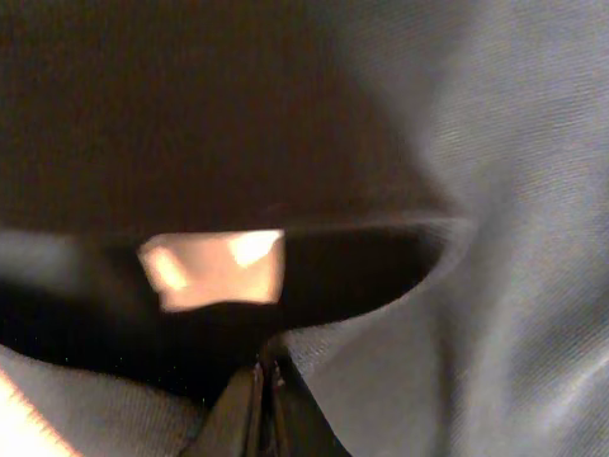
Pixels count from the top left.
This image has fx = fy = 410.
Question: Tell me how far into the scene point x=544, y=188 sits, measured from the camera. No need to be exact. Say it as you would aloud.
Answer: one hundred millimetres

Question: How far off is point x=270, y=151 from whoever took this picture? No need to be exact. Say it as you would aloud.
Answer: ninety-five millimetres

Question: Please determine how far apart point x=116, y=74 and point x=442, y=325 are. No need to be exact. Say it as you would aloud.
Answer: one hundred seven millimetres

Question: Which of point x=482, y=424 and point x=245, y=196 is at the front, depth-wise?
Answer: point x=245, y=196

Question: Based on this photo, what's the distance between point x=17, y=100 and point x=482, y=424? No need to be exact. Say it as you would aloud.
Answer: one hundred sixty-five millimetres

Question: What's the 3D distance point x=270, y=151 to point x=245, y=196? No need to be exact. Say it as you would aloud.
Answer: thirteen millimetres

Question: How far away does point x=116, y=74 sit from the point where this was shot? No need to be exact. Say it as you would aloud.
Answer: eighty-eight millimetres

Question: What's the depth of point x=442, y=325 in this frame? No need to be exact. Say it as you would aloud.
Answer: one hundred twenty-one millimetres

